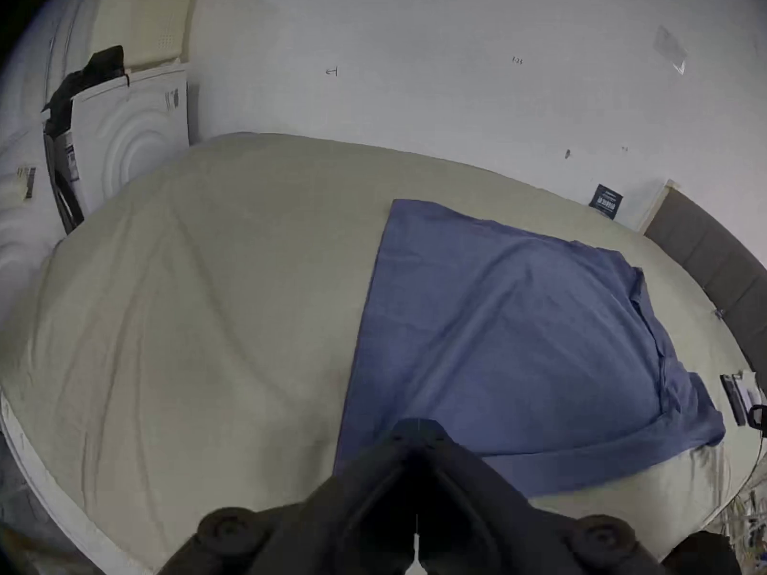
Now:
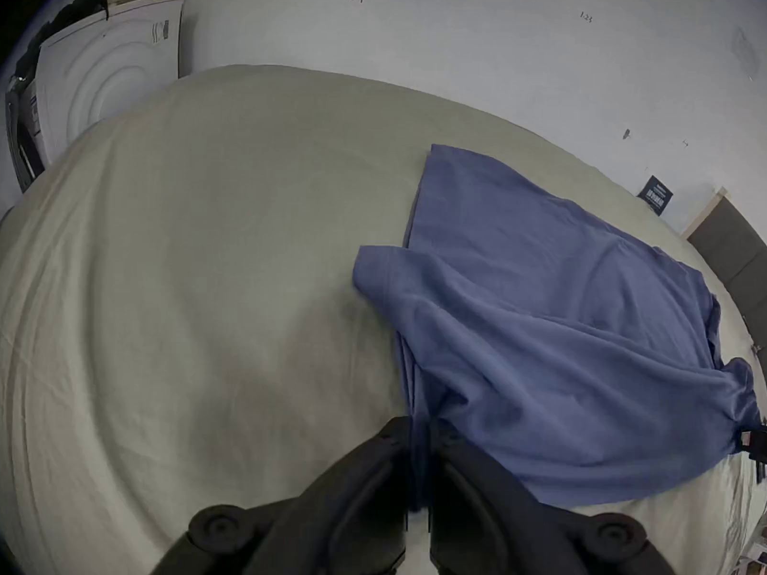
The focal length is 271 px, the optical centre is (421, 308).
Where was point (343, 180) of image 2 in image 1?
[347, 227]
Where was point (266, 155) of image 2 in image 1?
[298, 214]
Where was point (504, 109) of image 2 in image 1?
[462, 153]
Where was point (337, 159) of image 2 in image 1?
[341, 215]
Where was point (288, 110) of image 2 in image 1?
[301, 180]
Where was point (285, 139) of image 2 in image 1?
[306, 203]
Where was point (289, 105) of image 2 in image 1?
[300, 176]
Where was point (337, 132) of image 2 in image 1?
[337, 196]
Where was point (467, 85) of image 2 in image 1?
[430, 139]
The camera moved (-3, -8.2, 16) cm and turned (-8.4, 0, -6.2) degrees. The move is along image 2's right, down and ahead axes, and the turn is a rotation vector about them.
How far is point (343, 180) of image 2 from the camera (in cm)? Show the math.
In image 1: (347, 227)
Lens distortion: too large to triangulate
Depth ≈ 21.1 cm
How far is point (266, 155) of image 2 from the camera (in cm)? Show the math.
In image 1: (298, 214)
Lens distortion: too large to triangulate
Depth ≈ 20.7 cm
